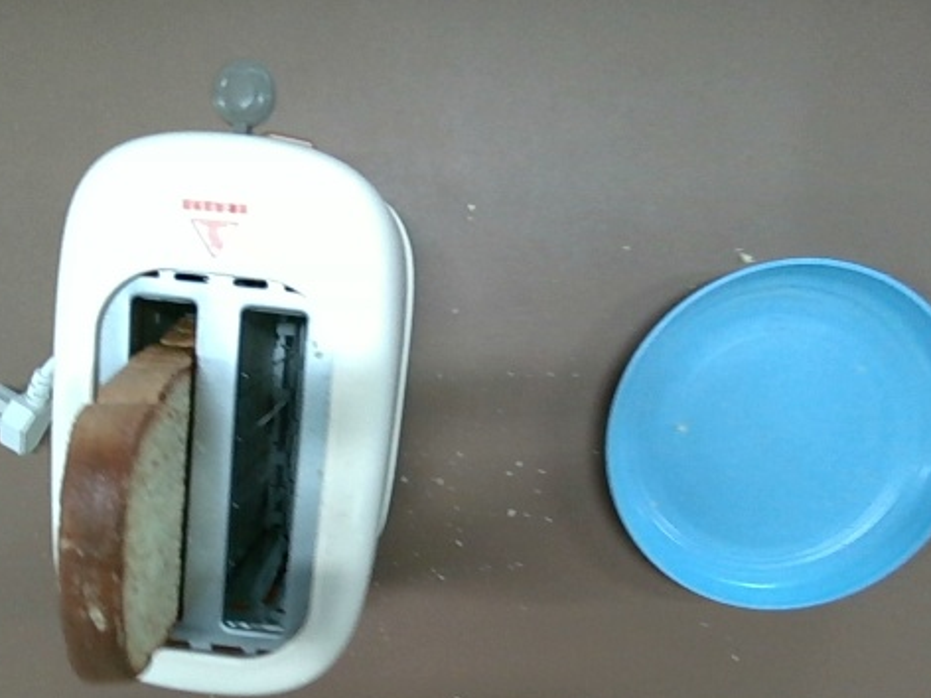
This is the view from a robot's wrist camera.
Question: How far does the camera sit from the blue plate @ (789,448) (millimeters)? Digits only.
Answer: 437

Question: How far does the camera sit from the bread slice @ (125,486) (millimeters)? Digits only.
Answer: 223

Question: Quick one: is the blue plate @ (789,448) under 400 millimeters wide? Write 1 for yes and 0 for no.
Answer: 1

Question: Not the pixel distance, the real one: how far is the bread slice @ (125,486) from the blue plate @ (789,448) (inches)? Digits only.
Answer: 14.8

